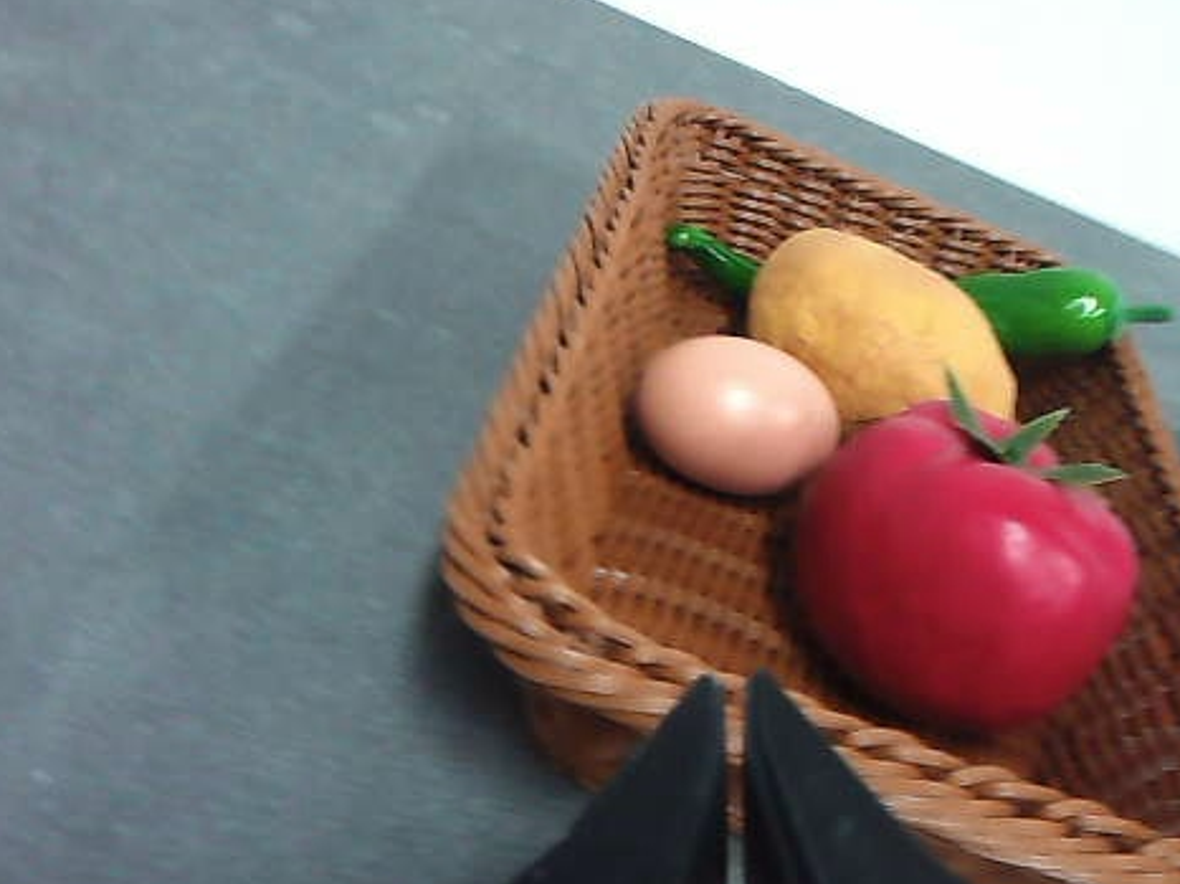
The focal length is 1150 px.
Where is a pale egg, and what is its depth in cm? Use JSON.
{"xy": [735, 411], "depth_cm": 31.0}
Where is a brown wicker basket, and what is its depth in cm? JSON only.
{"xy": [664, 586], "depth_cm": 29.6}
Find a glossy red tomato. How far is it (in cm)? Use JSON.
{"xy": [963, 568], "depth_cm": 25.2}
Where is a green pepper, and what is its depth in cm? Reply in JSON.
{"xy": [1062, 307], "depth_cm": 40.1}
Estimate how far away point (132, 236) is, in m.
0.335
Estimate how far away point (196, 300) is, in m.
0.325
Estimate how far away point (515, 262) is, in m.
0.413
